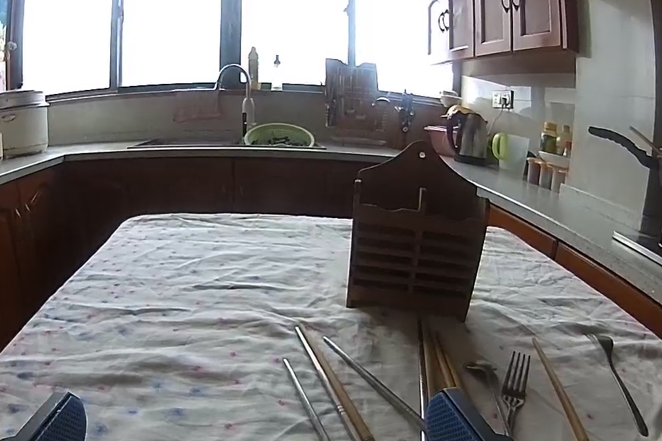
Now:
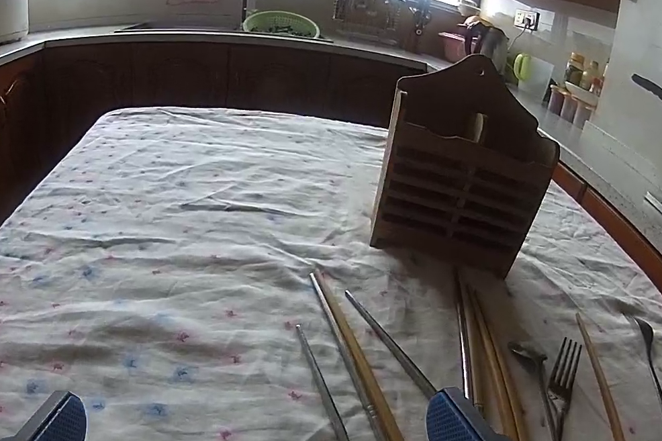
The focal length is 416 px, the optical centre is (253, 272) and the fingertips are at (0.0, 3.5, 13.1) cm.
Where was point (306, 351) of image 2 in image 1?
[290, 375]
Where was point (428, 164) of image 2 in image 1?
[383, 235]
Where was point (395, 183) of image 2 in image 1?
[361, 253]
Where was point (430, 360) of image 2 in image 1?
[392, 378]
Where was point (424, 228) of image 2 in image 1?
[389, 287]
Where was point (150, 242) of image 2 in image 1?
[170, 311]
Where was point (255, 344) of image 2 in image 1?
[251, 371]
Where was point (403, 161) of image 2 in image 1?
[363, 235]
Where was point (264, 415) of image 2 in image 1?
[258, 414]
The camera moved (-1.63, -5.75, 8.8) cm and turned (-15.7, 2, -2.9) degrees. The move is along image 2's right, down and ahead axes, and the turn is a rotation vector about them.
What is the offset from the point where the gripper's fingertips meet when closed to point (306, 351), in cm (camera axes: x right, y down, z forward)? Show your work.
Match in image 1: (290, 375)
Lens distortion: small
Corrected for the turn = (290, 375) rotated by (15.7, -2, 2.9) degrees = (272, 260)
Shift in y = 260 - 351 = -91 px
Pixels from centre = 260 - 272 = -12 px
Depth = (focal length × move down - pixels from centre × move ahead) / shift = (416 × (-5.75) - (-12) × 8.8) / (-91) = (-2392 - (-105.6)) / (-91) = -2286.4 / (-91) = 25.1 cm
Right of the camera = (x - centre x) × depth / focal length = (306 - 253) × 25.1 / 416 = 3.2 cm
Down from the camera = (y - centre y) × depth / focal length = (351 - 272) × 25.1 / 416 = 4.8 cm
Offset = (right, down, depth) - fingertips = (3.2, 4.8, 25.1) - (0.0, 3.5, 13.1) = (3.2, 1.3, 12.0) cm
Would the fingertips close on that exact spot? no
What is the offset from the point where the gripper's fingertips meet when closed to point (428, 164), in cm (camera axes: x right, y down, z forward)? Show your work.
Match in image 1: (383, 235)
Lens distortion: too large to triangulate
Estimated depth ≈ 30.6 cm
Right of the camera ≈ 14.1 cm
Down from the camera ≈ -8.7 cm
Offset = (right, down, depth) - fingertips = (14.1, -8.7, 30.6) - (0.0, 3.5, 13.1) = (14.1, -12.2, 17.5) cm
Would the fingertips close on that exact spot? no
